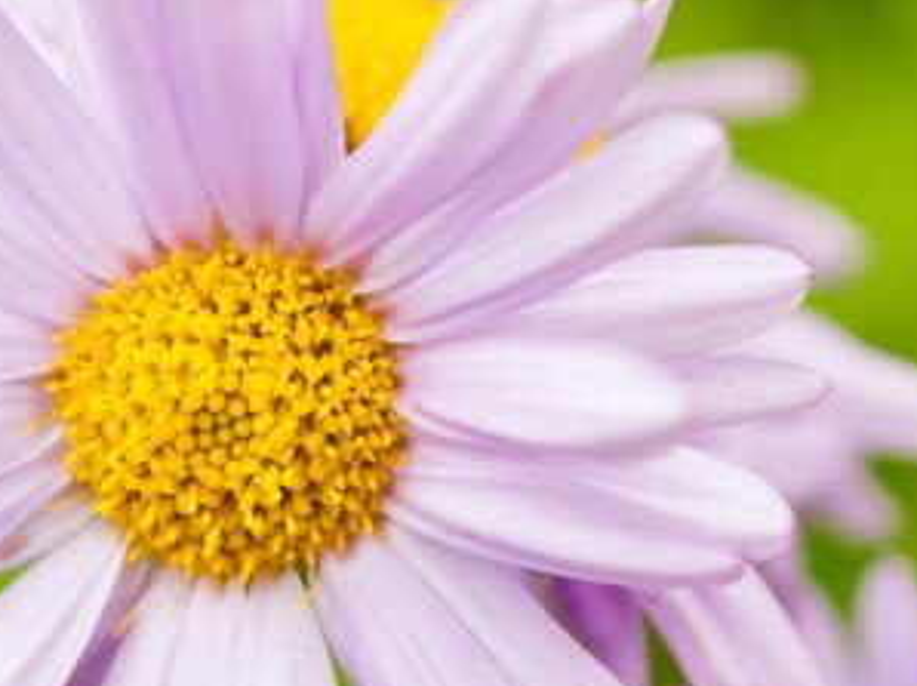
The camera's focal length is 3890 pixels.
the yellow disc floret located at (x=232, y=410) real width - 15 millimeters
